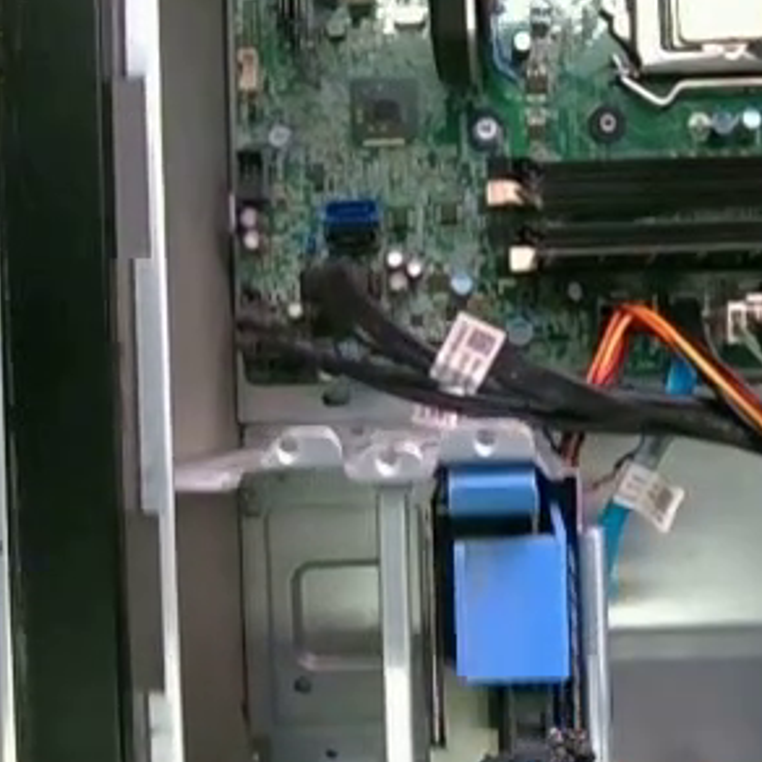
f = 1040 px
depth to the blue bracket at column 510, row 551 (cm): 19.0
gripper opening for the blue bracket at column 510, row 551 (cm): 2.2
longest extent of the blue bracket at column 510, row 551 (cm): 4.0
